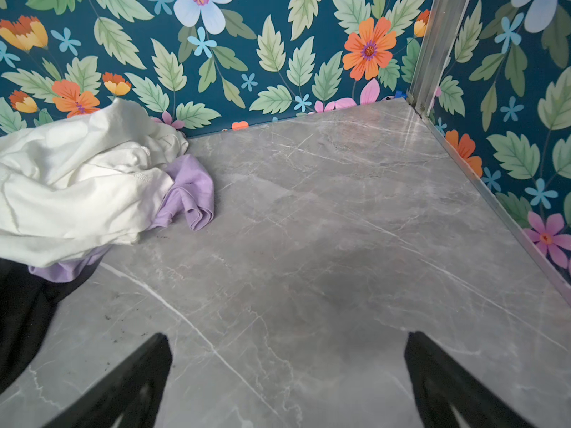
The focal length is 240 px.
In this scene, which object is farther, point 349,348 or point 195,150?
point 195,150

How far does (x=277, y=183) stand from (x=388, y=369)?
23.6cm

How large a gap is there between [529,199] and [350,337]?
28.5cm

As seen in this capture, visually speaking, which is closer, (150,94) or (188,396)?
(188,396)

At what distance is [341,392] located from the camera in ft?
0.657

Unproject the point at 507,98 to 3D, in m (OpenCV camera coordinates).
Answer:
(0.282, -0.139, 0.300)

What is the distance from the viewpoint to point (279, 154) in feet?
1.242

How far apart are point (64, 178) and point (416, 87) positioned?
1.764 ft

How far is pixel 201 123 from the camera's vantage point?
44.9cm

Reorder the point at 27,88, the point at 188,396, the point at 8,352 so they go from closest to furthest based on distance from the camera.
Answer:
the point at 188,396, the point at 8,352, the point at 27,88

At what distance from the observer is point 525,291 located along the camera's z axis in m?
0.224

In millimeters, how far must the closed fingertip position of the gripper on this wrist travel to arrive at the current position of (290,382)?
143

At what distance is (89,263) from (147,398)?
287 mm

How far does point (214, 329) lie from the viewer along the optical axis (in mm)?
240

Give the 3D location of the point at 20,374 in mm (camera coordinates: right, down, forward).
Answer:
(-259, 146, 238)

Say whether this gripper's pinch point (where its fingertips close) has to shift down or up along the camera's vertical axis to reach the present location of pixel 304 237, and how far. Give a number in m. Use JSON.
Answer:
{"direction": "up", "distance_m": 0.022}

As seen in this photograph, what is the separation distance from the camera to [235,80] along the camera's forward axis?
0.401m

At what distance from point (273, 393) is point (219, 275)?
0.395 feet

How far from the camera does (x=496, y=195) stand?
34.5 centimetres

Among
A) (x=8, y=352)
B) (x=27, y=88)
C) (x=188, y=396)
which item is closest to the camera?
(x=188, y=396)

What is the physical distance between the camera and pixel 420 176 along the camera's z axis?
0.317m

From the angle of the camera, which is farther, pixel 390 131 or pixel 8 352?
pixel 390 131

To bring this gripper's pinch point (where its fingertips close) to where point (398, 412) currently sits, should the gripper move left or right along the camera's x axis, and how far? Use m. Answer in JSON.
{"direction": "right", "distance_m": 0.088}

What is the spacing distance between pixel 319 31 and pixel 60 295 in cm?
47.8

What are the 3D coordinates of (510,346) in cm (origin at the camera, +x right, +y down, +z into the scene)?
(18.8, 10.5, 20.3)

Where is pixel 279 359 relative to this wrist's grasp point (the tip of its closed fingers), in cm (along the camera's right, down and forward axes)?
(-0.5, 7.5, 12.3)

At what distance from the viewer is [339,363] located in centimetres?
21.1
